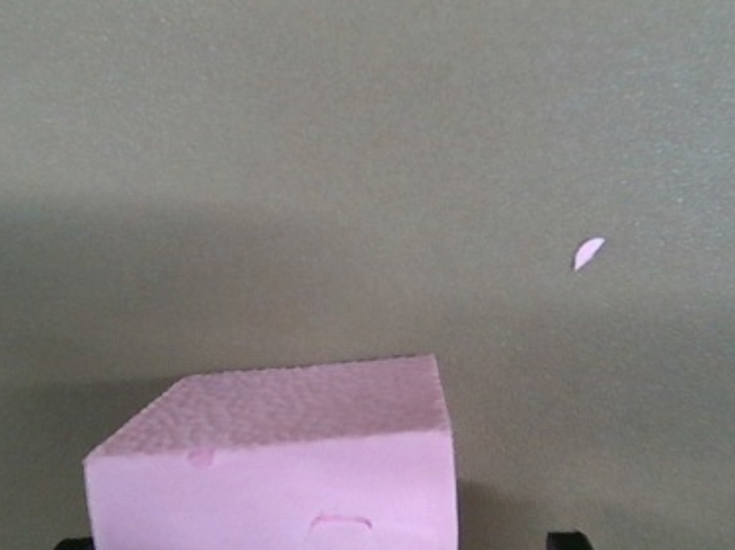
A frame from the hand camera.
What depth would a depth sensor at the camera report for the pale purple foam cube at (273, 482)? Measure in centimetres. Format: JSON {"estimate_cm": 11.9}
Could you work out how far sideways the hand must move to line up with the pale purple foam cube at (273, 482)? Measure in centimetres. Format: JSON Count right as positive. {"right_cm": -0.6}
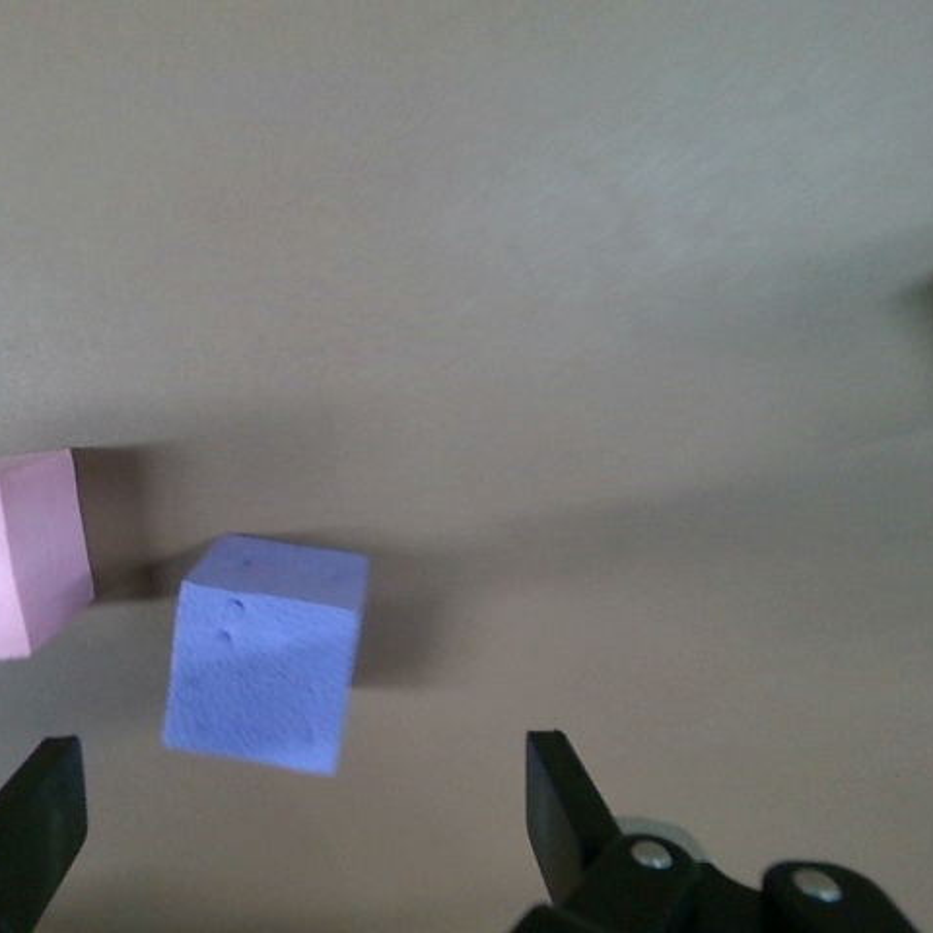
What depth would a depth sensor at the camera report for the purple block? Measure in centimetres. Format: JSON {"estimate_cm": 23.3}
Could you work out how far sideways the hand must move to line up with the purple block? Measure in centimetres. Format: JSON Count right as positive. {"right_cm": -1.7}
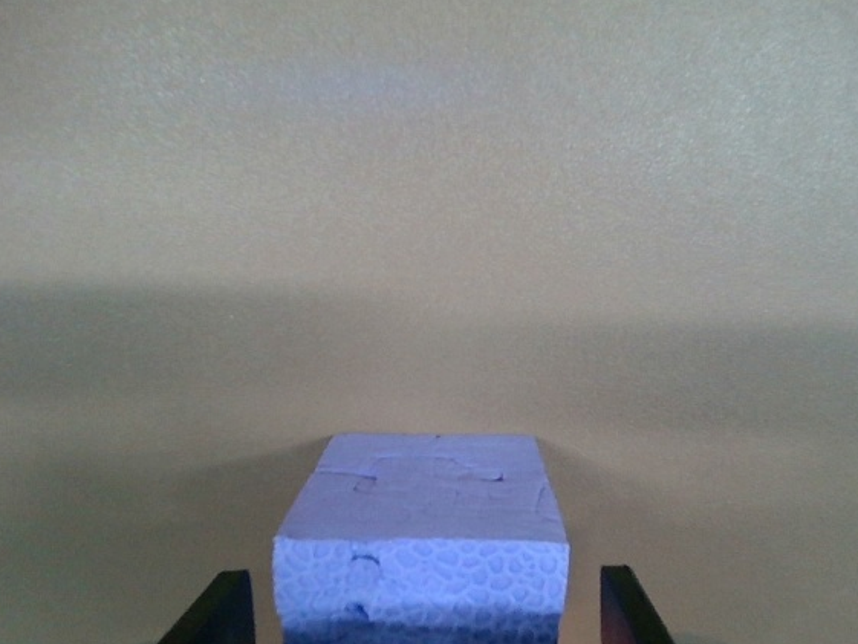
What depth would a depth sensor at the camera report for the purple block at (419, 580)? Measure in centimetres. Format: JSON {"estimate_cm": 12.2}
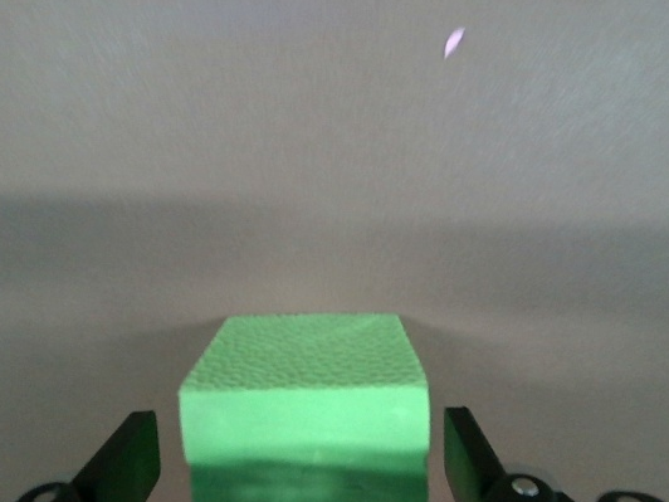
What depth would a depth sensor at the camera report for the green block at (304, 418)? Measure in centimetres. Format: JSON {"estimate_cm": 11.4}
